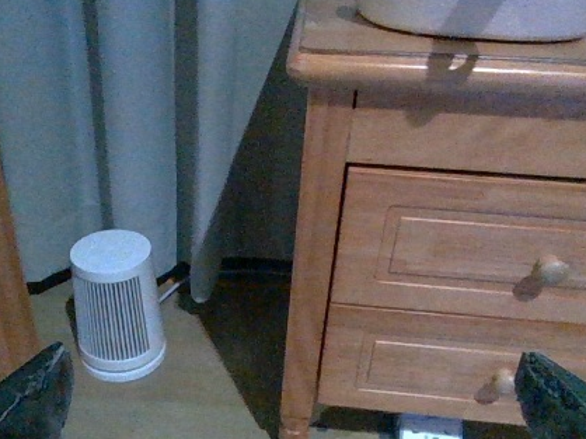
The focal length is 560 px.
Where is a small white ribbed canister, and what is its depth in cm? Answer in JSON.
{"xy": [117, 303], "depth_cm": 78.0}
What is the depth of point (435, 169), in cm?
46.3
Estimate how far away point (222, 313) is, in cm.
95.3
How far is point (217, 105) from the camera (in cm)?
75.9
